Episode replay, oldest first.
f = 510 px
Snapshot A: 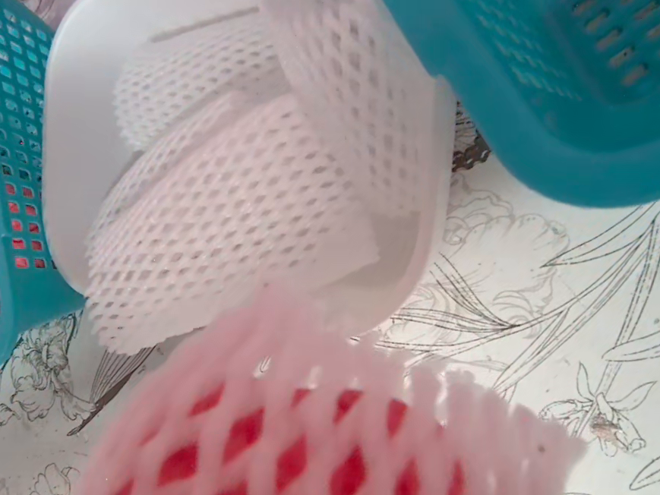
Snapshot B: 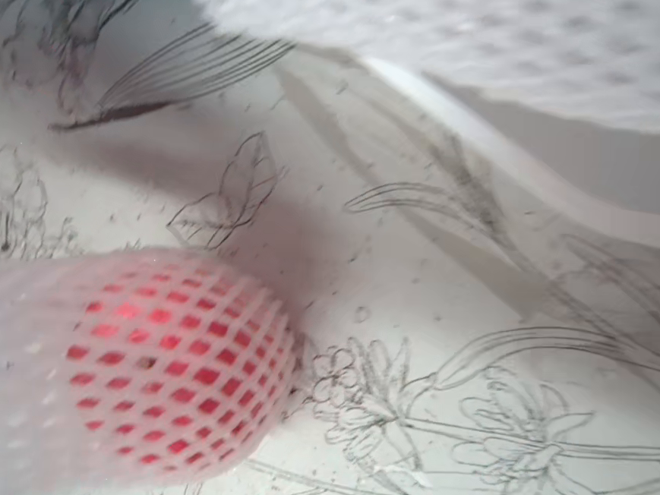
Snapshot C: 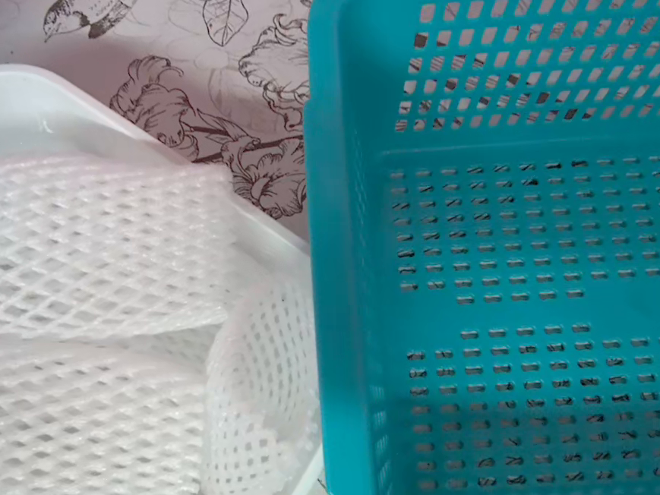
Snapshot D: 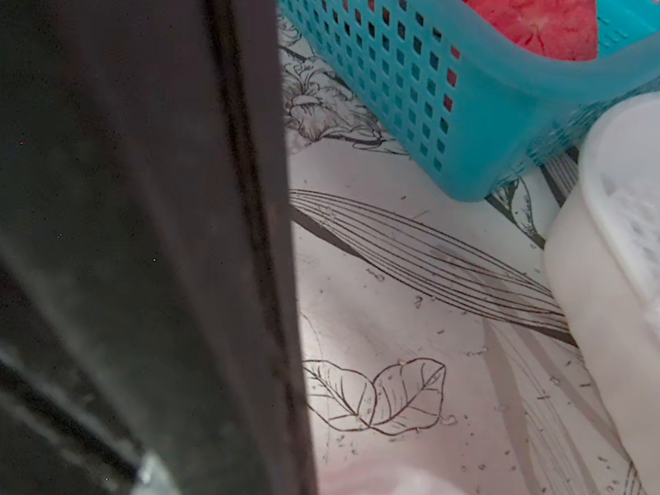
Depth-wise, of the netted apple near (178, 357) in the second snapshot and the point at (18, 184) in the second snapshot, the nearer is the netted apple near (178, 357) in the second snapshot.
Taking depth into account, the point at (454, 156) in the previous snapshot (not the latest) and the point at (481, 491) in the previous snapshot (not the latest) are 175 millimeters apart.
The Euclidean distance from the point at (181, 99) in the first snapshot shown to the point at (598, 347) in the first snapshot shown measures 240 millimeters.
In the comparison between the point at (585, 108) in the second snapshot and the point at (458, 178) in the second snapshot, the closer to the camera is the point at (585, 108) in the second snapshot.
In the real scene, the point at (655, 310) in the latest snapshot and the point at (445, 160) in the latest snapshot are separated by 124 millimeters, point to point.
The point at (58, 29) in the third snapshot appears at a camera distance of 327 millimeters.
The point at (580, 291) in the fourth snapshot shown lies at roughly 218 millimeters from the camera.
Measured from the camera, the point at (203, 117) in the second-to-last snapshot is 317 millimeters away.
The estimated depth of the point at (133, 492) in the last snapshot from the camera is 59 millimeters.
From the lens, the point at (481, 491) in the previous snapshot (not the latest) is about 266 millimeters away.
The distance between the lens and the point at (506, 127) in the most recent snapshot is 205 millimeters.
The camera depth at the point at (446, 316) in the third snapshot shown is 290 millimeters.
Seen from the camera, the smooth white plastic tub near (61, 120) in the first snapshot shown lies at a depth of 310 millimeters.
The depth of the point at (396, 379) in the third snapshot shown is 278 millimeters.
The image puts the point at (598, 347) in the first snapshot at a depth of 235 millimeters.
